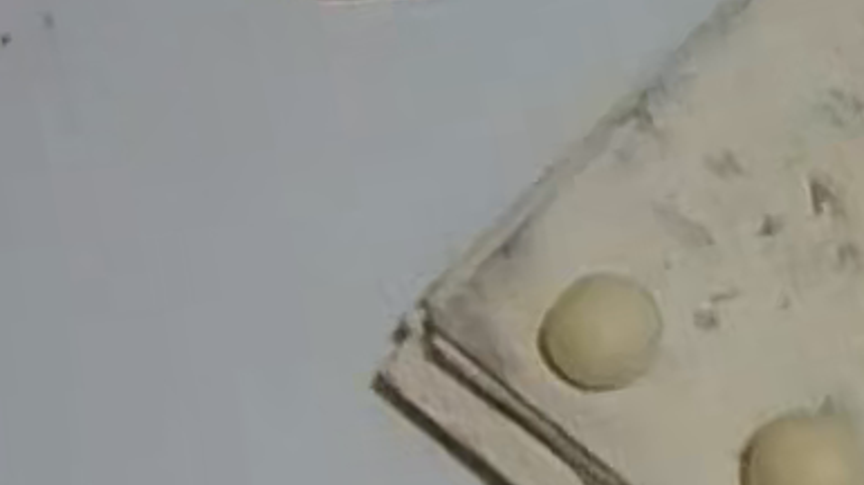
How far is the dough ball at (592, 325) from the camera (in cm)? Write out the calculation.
Edge pixels: (538, 332), (661, 332)
Physical size ≈ 5.0 cm
Size in the image = 661 - 538 = 123 px
Focal length ≈ 1390 px
Distance from the camera = focal length * physical size / size in the image = 1390 * 5.0 / 123 = 56.5 cm
